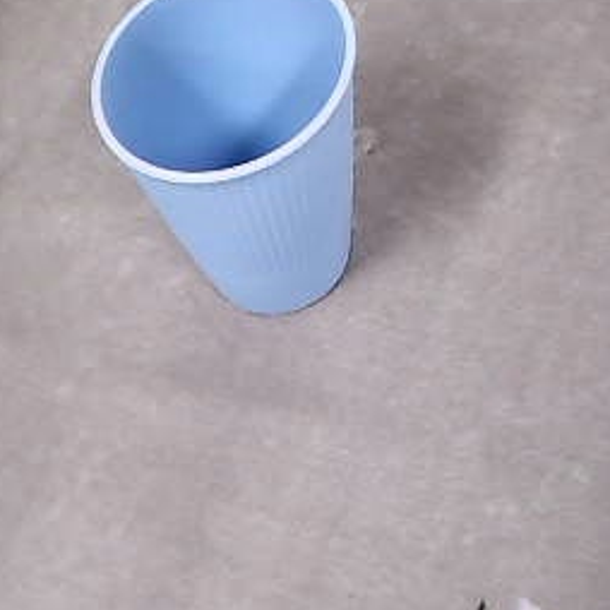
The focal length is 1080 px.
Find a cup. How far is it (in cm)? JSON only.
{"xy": [224, 106], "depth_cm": 39.0}
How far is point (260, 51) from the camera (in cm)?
36.8
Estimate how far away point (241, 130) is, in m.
0.402
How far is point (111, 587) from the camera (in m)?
0.389
